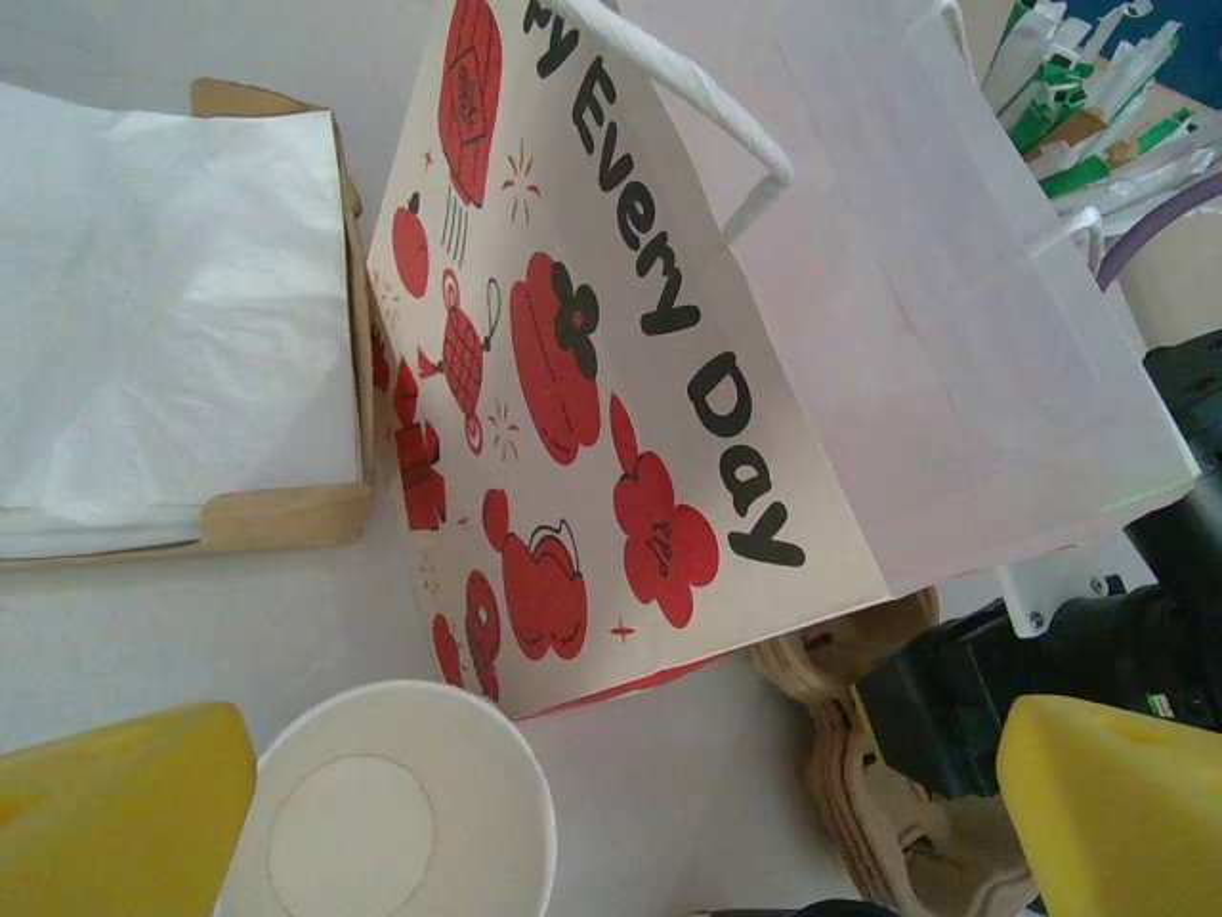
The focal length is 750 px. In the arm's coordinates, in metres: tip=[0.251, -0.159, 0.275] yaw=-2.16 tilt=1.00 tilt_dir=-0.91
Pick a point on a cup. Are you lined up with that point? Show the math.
Cup: pixel (392, 812)
Spot straight below the gripper: (356, 809)
Offset right in the picture ≈ 0.014 m
Offset up in the picture ≈ -0.001 m
Picture right, in the arm's axes = (cos(yaw), sin(yaw)) = (cos(-2.16), sin(-2.16)) = (-0.556, -0.831)
Picture up, in the arm's axes = (-sin(yaw), cos(yaw)) = (0.831, -0.556)
Move = offset right * picture right + offset up * picture up = 0.014 * (-0.556, -0.831) + (-0.001) * (0.831, -0.556) = (-0.009, -0.011) m
New position = tip + move = (0.251, -0.159) + (-0.009, -0.011) = (0.242, -0.170) m
Distance to move = sqrt((-0.009)^2 + (-0.011)^2) = 0.014 m
Lined up (within 0.02 m)? 0.014 < 0.02, so yes
